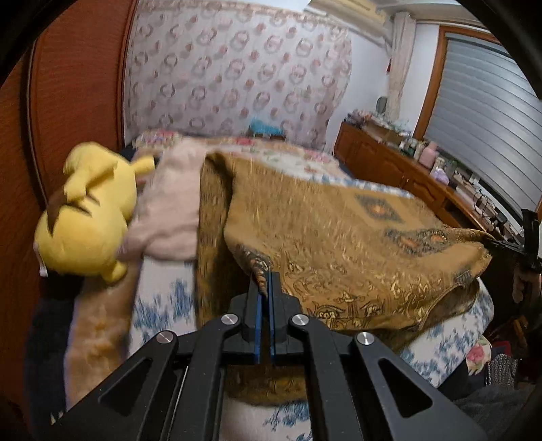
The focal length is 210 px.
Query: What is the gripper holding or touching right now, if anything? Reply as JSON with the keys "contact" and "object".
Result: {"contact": true, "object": "brown blanket"}
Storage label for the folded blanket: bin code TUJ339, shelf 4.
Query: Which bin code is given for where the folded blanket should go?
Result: The bin code for the folded blanket is TUJ339.
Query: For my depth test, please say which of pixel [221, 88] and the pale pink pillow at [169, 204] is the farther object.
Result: Pixel [221, 88].
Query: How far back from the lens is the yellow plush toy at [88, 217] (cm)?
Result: 31 centimeters.
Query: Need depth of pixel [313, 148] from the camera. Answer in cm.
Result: 210 centimeters.
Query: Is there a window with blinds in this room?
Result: Yes, there is a window with blinds on the right side of the room.
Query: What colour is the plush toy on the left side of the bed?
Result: The plush toy is yellow.
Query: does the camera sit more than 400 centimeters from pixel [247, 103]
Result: No.
